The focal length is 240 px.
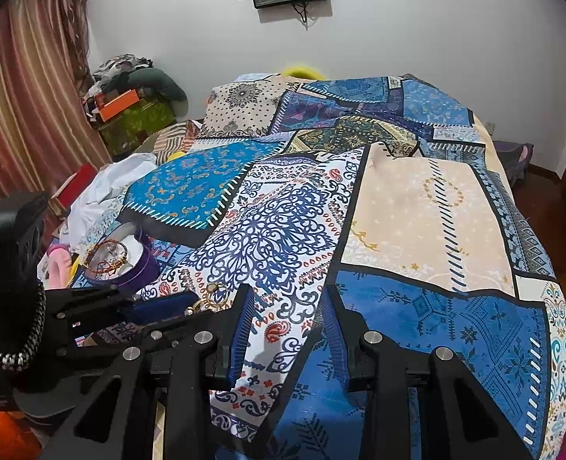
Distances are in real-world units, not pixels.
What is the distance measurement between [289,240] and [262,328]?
0.08 metres

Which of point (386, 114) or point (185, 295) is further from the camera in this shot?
point (386, 114)

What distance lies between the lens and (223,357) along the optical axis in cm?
6.7

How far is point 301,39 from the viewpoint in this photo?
1067mm

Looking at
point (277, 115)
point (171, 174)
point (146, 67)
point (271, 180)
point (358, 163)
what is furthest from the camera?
point (146, 67)

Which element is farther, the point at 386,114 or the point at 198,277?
the point at 386,114

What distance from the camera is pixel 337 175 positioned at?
0.24m

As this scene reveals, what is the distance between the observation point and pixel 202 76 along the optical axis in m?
1.36

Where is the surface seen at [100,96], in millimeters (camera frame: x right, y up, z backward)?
(-1254, 923, -1117)

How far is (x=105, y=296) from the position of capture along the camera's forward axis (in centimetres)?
13.8

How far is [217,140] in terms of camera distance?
1.938 ft

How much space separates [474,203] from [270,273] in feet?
0.79

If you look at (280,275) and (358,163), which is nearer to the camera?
(280,275)

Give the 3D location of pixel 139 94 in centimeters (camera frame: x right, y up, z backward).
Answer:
(-94.7, 89.2, -120.4)

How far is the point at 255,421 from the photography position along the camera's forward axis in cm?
9.0

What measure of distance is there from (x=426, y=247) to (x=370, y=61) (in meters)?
1.36

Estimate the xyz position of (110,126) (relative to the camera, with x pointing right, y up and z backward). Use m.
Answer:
(-1.192, 0.718, -1.247)

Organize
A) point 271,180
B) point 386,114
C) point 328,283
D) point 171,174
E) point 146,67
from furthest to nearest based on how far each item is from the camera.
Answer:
point 146,67 > point 386,114 > point 171,174 > point 271,180 > point 328,283

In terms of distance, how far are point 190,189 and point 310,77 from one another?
1.25 m

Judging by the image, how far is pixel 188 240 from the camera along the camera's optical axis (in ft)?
0.90

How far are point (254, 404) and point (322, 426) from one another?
0.120 ft

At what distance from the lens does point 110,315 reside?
12.5cm

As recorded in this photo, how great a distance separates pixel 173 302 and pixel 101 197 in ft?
2.52
